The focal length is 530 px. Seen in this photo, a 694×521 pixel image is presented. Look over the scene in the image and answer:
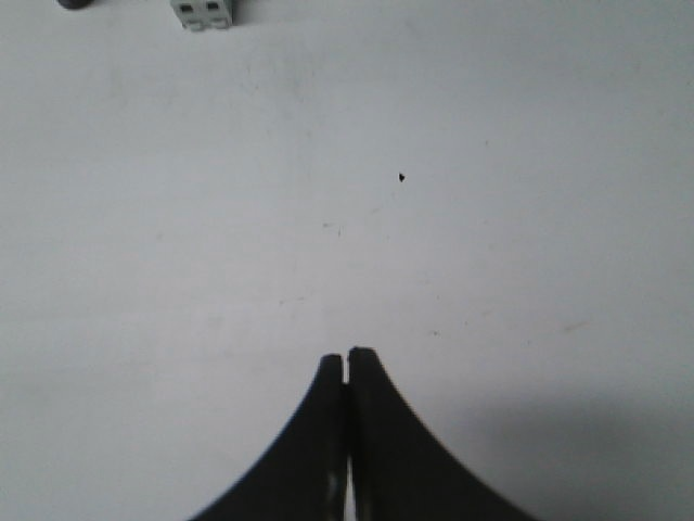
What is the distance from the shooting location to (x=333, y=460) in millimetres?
76

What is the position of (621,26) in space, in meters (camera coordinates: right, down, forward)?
(0.192, -0.153, 0.372)

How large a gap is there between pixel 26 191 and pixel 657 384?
41.0 centimetres

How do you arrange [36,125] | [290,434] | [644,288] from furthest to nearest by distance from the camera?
[36,125] > [644,288] > [290,434]

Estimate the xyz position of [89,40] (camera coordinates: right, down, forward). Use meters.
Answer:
(-0.180, -0.146, 0.381)

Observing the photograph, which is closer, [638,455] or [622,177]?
[638,455]

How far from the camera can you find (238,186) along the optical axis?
35.2cm

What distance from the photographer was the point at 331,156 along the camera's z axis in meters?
0.35

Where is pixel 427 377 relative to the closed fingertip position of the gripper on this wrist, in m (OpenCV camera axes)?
(0.047, 0.045, 0.201)

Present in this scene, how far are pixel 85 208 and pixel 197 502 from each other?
19.5cm

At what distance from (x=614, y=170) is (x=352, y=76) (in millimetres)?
183

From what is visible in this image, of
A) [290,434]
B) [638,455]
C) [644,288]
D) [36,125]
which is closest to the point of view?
[290,434]

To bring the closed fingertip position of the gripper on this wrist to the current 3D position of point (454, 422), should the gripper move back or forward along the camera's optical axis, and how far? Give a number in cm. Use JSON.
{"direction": "forward", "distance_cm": 19.4}

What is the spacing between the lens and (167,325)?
0.33 m

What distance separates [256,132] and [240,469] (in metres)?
0.21

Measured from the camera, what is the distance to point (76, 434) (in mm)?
316

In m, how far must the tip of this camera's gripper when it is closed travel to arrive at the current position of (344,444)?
0.04

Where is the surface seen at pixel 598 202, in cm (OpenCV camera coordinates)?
(16.2, -2.9, 34.2)

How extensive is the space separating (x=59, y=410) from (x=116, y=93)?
0.686ft

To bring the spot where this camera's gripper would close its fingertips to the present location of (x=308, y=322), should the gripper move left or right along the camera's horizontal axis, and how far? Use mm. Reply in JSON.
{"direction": "left", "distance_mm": 25}

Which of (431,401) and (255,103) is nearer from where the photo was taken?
(431,401)

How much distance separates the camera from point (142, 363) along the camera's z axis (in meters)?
0.33

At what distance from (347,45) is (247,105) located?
82 mm

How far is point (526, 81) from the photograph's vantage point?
364 mm

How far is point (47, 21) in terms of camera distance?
0.39 meters

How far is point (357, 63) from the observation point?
1.220ft

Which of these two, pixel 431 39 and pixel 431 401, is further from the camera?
pixel 431 39
